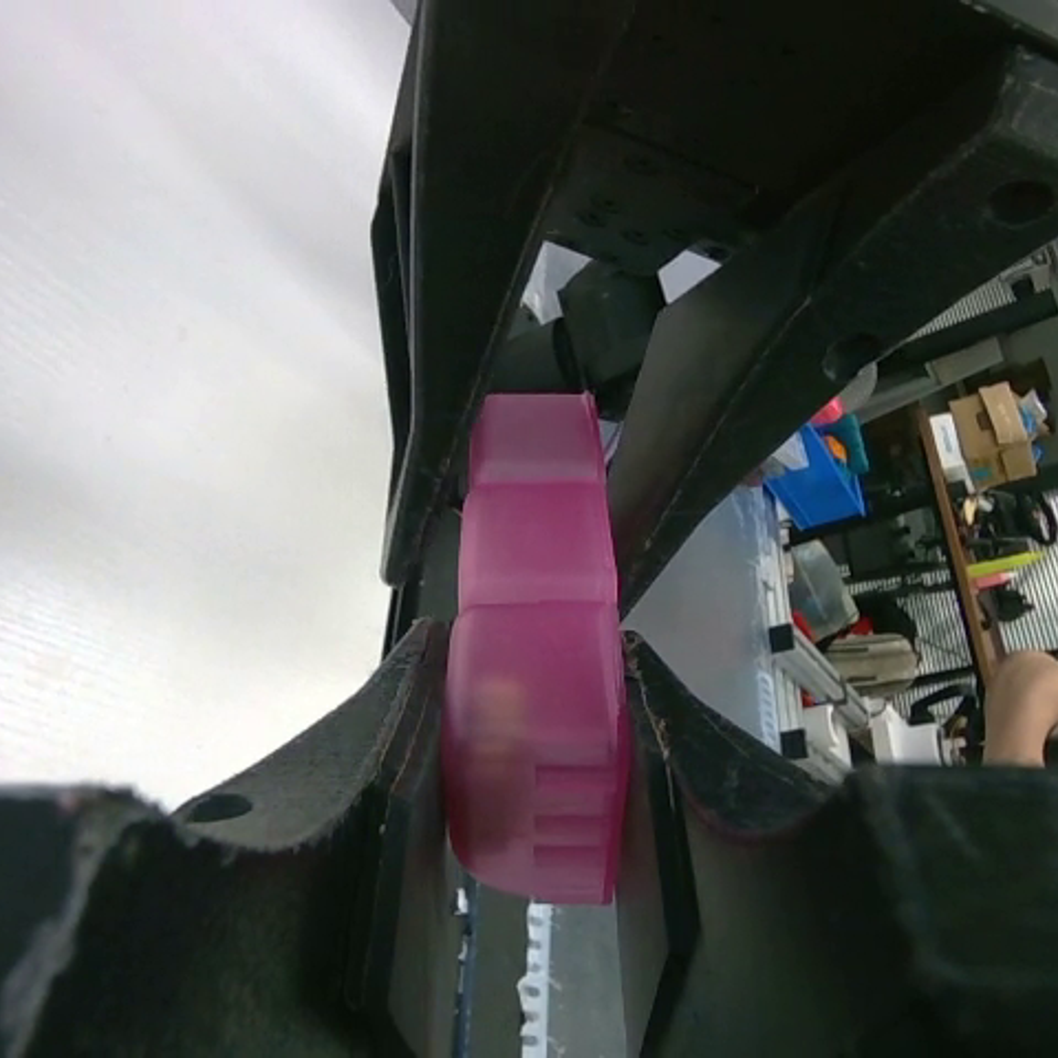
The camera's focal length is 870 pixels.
**Point to a pill box, then give the depth in cm. Answer "none" if you can't see it.**
<536, 706>, 10.7 centimeters

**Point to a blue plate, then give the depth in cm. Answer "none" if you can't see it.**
none

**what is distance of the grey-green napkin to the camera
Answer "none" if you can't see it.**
none

